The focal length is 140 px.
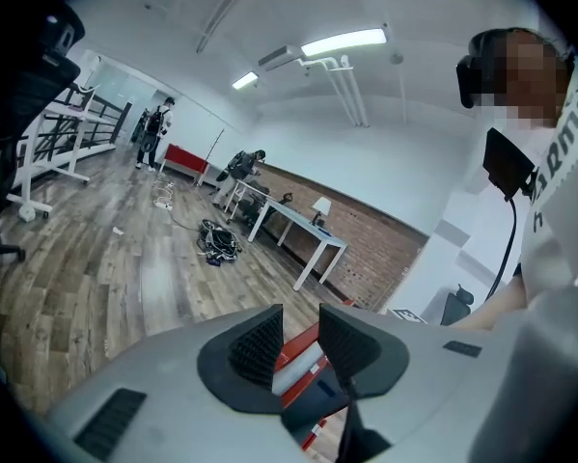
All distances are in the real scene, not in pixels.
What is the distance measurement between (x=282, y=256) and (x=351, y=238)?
117.0cm

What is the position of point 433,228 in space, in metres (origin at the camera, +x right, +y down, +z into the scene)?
(1.804, -0.050, 1.344)

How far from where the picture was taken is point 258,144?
4009 mm

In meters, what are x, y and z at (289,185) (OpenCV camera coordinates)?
(-0.006, -0.992, 3.077)

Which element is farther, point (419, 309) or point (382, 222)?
point (382, 222)

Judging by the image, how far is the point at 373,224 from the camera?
1935 mm

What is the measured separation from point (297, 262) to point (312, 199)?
3.941 feet

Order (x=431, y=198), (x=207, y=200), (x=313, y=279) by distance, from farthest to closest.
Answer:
(x=207, y=200), (x=313, y=279), (x=431, y=198)

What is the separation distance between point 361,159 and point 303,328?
2476mm

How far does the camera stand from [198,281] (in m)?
1.02

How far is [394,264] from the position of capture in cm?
166.8

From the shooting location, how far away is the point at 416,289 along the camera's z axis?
1.30m

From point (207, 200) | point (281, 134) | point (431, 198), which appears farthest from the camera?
point (281, 134)

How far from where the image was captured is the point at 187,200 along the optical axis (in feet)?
7.92

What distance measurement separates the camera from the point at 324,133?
2614mm

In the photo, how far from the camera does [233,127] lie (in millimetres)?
4083

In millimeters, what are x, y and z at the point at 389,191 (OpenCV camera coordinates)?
(1411, -577, 1765)

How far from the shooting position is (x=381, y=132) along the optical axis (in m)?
1.91

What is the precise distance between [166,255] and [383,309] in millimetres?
2403

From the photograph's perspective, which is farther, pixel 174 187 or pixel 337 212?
pixel 174 187

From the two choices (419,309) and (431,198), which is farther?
(431,198)

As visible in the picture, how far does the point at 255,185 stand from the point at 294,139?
1.44 metres

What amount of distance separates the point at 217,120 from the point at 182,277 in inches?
192.75
